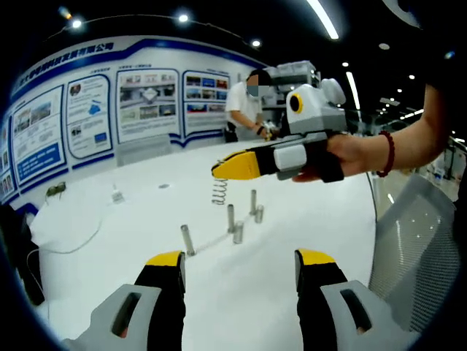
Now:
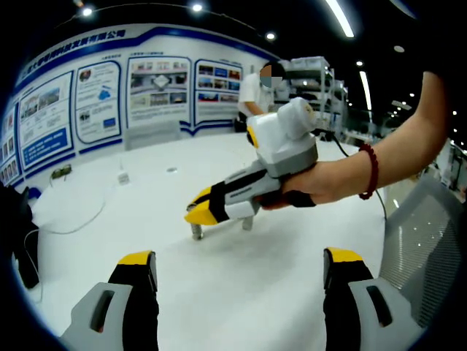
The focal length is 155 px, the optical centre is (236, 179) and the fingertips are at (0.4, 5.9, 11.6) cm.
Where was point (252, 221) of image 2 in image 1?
[242, 235]
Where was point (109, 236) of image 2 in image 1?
[110, 255]
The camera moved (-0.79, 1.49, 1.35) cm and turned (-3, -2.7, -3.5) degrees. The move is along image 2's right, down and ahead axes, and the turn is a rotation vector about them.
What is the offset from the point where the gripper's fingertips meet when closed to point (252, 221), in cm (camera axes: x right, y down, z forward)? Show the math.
Same point in image 1: (242, 235)
Lens distortion: small
With the camera's turn undone = (242, 235) rotated by (3, 2.7, 3.5) degrees = (246, 227)
Shift in x = 246 − 252 = -6 px, too small to triangulate
Depth by eye ≈ 25.2 cm
Right of the camera ≈ 2.5 cm
Down from the camera ≈ 7.0 cm
From the fingertips = (right, down, depth) − fingertips = (2.5, 7.0, 25.2) − (0.4, 5.9, 11.6) = (2.1, 1.1, 13.6) cm
Would closing now pinch that exact spot? no
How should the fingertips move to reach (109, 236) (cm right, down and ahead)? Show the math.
Same point in image 1: (110, 255)
Lens distortion: too large to triangulate
Depth by eye ≈ 19.7 cm
Right of the camera ≈ -23.2 cm
Down from the camera ≈ 10.5 cm
From the fingertips = (right, down, depth) − fingertips = (-23.2, 10.5, 19.7) − (0.4, 5.9, 11.6) = (-23.6, 4.6, 8.1) cm
Would closing now pinch that exact spot? no
